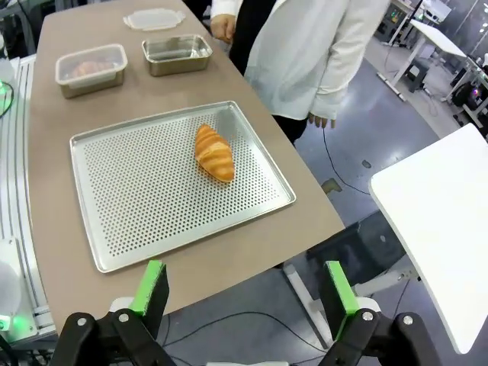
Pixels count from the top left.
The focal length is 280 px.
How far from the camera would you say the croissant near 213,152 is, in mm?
about 535 millimetres

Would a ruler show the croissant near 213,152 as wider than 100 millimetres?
nope

